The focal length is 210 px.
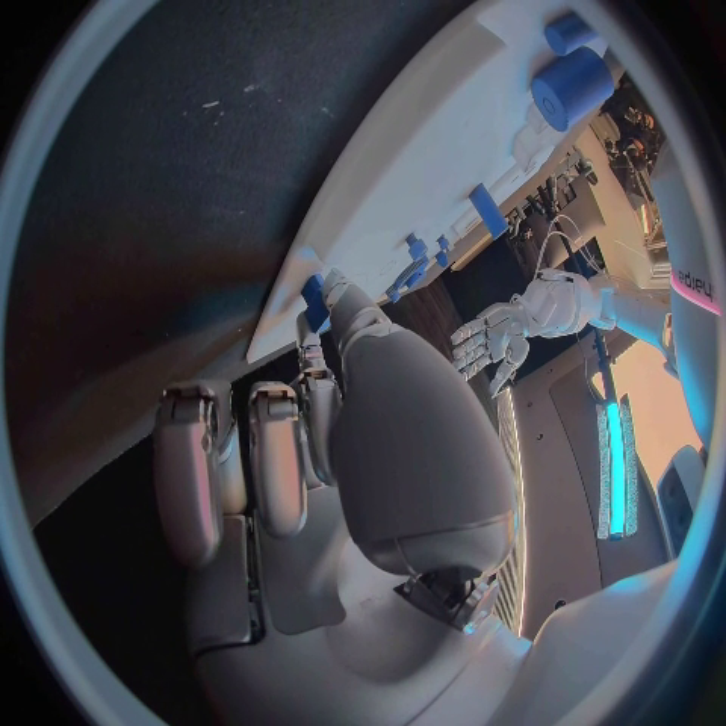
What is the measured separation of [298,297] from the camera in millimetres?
130

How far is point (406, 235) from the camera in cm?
12.7

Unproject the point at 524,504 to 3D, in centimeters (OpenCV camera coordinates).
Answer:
(131.1, 89.4, 112.7)

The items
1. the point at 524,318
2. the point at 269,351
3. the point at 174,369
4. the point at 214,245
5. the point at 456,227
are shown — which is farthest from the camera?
the point at 524,318

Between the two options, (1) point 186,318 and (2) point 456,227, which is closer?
(1) point 186,318

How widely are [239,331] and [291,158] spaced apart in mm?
93

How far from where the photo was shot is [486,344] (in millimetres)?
334

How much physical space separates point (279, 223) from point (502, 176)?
0.262m

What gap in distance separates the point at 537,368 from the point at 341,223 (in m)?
3.334

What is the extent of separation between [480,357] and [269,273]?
370mm

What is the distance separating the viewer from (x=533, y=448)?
1445 millimetres

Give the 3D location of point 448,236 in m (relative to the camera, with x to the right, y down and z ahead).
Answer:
(0.134, -0.149, 0.260)

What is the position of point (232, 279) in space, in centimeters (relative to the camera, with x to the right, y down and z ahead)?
(-5.5, -2.9, 7.6)

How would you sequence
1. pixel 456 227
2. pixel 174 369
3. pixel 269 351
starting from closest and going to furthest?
pixel 174 369, pixel 269 351, pixel 456 227

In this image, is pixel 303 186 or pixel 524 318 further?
pixel 524 318

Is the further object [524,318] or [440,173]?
[524,318]

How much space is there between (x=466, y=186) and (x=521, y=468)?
2109 millimetres

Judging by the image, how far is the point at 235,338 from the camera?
119 mm

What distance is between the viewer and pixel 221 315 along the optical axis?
9.0 cm

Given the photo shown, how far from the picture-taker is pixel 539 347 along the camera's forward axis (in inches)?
85.29

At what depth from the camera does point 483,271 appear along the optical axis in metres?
2.089

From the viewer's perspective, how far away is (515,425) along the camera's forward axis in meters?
1.868
